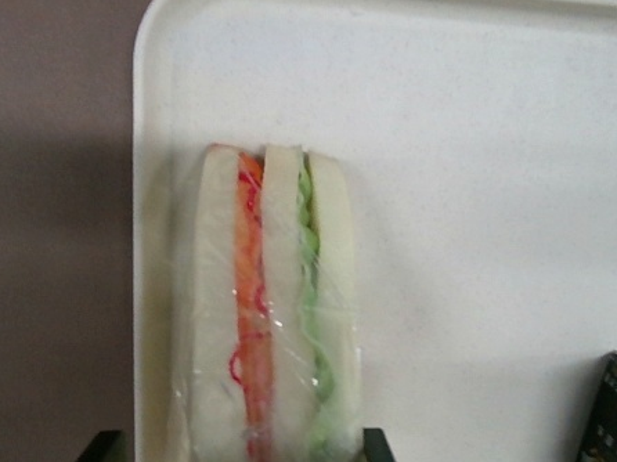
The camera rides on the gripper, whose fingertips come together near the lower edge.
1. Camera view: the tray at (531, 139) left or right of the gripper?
Should be right.
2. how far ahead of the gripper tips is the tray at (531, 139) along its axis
Looks like 0.05 m.
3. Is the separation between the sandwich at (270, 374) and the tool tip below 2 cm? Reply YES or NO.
NO
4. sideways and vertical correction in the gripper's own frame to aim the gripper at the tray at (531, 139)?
Move the gripper 0.09 m to the right and 0.09 m up.
